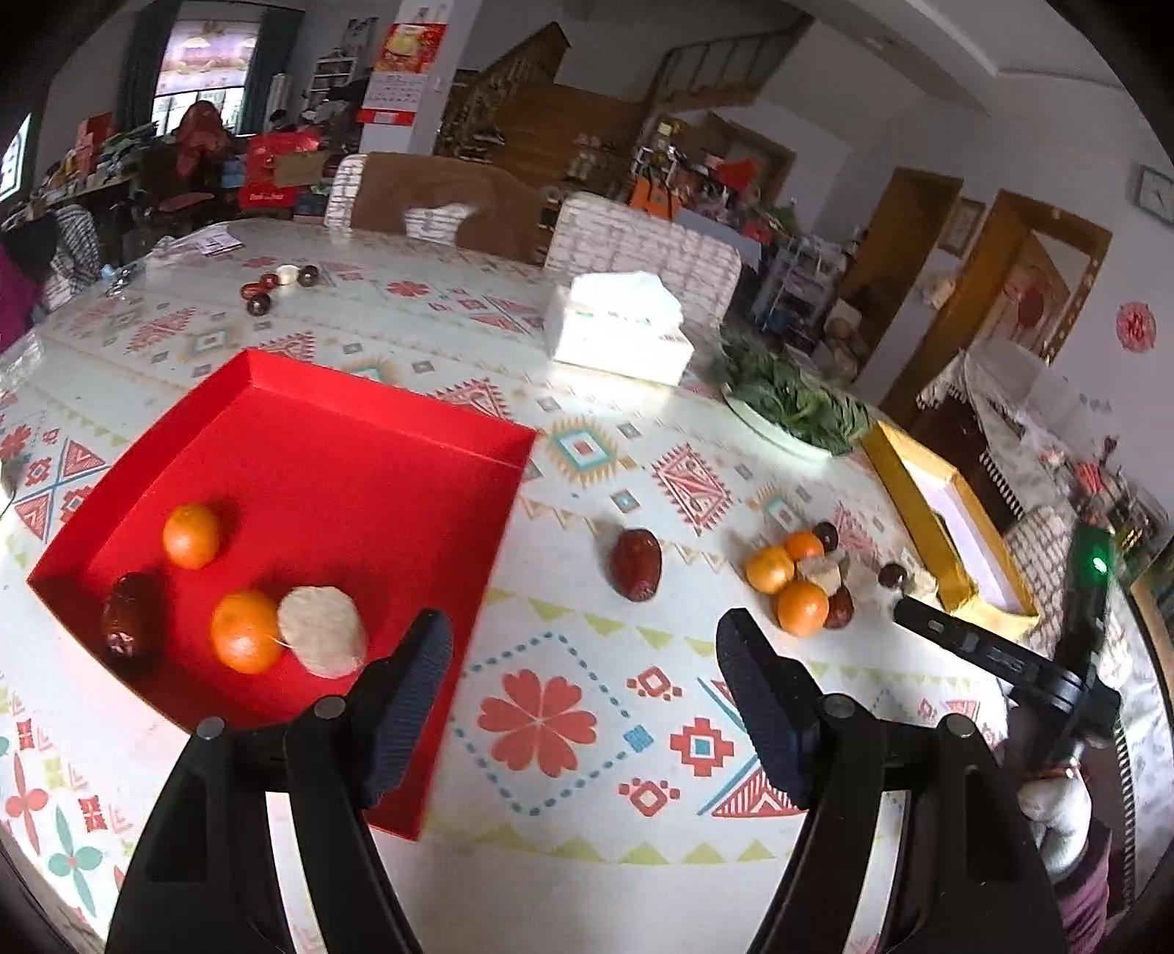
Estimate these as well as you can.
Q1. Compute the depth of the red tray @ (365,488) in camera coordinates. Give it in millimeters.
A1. 246 mm.

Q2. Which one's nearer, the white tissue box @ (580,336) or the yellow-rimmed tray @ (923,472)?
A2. The white tissue box.

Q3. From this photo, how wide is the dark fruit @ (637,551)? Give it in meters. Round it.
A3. 0.03 m.

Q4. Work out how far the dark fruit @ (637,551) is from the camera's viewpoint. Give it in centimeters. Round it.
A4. 25 cm.

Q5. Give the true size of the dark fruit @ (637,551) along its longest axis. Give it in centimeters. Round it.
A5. 4 cm.

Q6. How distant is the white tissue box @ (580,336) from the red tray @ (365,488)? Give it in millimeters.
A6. 250 mm.

